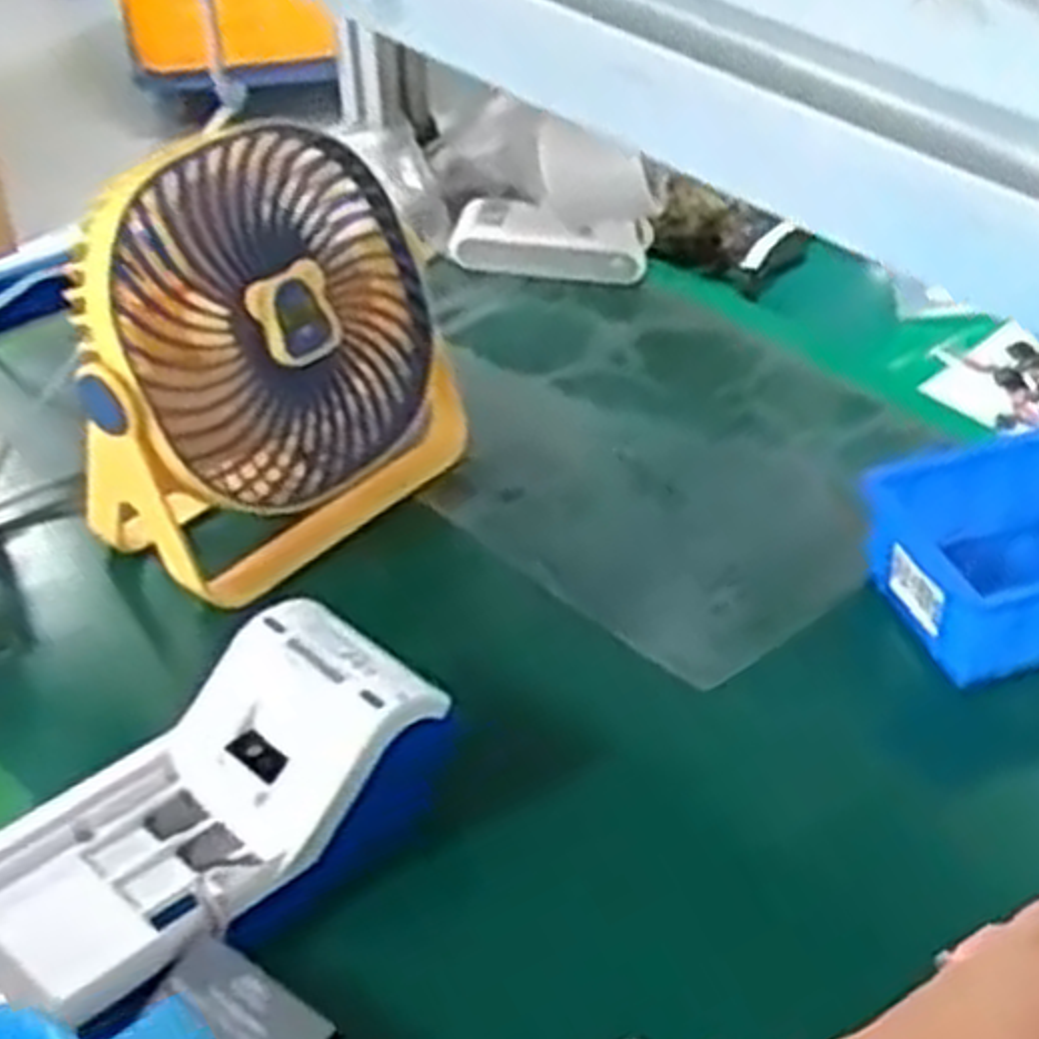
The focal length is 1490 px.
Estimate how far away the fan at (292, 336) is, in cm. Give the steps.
Edge pixels: (237, 122), (237, 612)
True size ~ 20.5 cm
Size in the image = 612 - 122 = 490 px
Distance = focal length * true size / size in the image = 1490 * 20.5 / 490 = 62.3 cm
